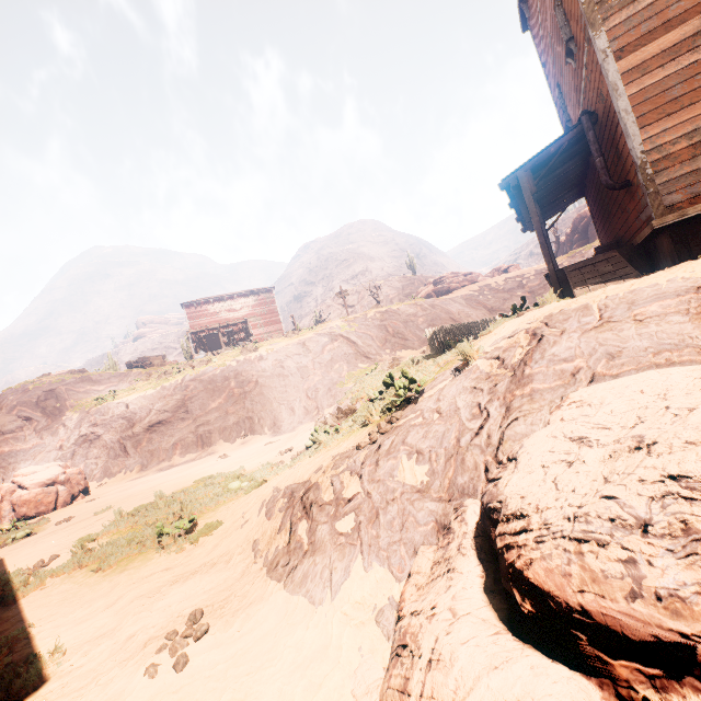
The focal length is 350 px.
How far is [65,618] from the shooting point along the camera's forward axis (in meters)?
4.96

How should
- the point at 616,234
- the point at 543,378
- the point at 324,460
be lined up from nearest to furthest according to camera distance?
1. the point at 543,378
2. the point at 324,460
3. the point at 616,234

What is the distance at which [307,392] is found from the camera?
2188cm

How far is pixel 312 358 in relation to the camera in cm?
2406

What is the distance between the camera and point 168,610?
14.4ft

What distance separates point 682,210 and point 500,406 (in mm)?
5665

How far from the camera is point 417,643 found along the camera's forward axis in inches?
73.0

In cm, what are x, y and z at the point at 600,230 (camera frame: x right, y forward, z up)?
(875, 1226, 419)

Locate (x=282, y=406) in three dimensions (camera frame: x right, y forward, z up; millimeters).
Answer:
(-4160, 21297, -3427)

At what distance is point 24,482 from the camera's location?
15023 mm

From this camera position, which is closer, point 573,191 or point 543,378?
point 543,378

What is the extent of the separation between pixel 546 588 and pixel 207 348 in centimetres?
4056

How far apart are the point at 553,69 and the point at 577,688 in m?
15.7

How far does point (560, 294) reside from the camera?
8758mm

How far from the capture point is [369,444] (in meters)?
5.25

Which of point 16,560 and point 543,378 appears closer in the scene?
point 543,378

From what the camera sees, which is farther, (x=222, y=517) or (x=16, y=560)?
(x=16, y=560)

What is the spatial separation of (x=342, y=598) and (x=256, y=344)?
28834mm

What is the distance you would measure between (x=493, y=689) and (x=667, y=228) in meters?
7.97

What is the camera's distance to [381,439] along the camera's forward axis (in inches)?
203

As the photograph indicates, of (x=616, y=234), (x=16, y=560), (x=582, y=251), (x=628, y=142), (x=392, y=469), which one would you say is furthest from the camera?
(x=582, y=251)

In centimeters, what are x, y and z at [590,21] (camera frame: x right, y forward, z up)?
(446, 651, 611)

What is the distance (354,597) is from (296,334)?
84.2 feet
